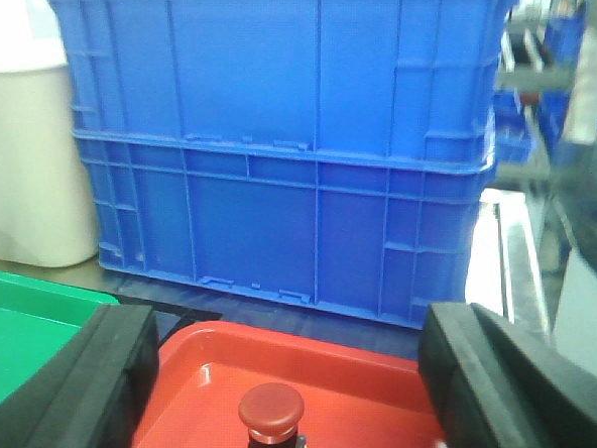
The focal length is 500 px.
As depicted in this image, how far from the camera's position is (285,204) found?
476mm

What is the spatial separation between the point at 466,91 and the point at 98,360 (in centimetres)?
36.3

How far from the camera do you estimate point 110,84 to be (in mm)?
487

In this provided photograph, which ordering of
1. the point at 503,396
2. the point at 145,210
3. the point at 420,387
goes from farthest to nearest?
the point at 145,210
the point at 420,387
the point at 503,396

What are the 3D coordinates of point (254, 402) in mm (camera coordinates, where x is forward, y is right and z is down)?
(297, -26, 104)

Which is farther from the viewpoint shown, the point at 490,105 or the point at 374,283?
the point at 374,283

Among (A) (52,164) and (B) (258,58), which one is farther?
(A) (52,164)

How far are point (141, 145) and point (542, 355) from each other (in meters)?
0.469

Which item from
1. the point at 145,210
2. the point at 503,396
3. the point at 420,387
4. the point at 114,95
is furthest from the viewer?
the point at 145,210

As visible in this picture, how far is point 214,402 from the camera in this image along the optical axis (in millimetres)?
398

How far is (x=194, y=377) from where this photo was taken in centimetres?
42.1

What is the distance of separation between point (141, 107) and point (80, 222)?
17.8 cm

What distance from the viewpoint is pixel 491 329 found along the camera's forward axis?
0.097 m

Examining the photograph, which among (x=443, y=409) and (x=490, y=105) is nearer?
(x=443, y=409)

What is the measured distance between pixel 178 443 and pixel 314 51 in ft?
1.043

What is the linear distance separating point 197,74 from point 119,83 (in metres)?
0.086

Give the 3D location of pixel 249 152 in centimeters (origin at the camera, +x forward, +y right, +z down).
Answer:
(45.7, -4.5, -6.6)

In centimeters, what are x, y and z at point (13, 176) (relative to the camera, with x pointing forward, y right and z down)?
(53.3, -30.4, -5.1)

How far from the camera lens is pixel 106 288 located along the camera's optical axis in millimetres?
558

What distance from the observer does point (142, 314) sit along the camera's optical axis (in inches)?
4.10

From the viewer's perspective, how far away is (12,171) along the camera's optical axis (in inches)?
20.88

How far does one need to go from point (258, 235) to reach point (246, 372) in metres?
0.136

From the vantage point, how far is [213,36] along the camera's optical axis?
432 mm
